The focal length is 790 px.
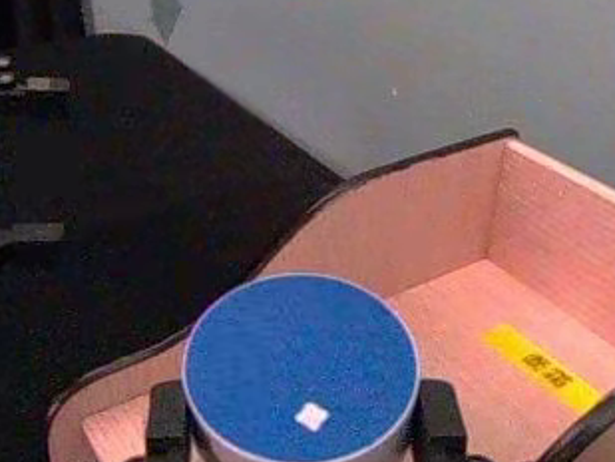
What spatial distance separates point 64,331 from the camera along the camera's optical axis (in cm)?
41.4

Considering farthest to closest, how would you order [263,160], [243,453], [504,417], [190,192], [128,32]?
[128,32] → [263,160] → [190,192] → [504,417] → [243,453]

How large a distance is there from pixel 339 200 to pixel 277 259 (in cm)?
2.9

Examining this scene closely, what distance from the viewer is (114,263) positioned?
469mm

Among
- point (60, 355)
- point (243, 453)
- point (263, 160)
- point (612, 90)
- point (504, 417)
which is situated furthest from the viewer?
point (263, 160)

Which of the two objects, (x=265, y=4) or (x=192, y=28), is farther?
(x=192, y=28)

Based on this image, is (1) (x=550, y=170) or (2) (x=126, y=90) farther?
(2) (x=126, y=90)

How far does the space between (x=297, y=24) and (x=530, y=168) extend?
12.62 inches

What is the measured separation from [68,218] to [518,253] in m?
0.308

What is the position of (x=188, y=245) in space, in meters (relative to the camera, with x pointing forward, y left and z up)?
(0.491, 0.075, -0.009)

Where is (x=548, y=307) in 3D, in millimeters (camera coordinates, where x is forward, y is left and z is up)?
(307, -91, -29)

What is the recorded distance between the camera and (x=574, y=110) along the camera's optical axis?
390 millimetres

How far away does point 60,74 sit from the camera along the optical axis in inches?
28.42

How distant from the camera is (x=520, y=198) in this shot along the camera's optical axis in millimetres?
306

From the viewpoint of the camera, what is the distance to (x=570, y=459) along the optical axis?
192 mm

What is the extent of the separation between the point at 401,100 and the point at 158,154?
0.644 ft

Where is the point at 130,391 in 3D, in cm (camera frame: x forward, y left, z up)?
(25.6, 5.8, -5.1)

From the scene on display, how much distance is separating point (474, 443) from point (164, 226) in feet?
0.995

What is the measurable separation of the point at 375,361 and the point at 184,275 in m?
0.320

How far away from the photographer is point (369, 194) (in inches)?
10.87

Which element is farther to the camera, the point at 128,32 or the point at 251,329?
the point at 128,32

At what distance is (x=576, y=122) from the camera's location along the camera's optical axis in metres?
0.391

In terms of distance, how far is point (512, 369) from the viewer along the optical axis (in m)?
0.278
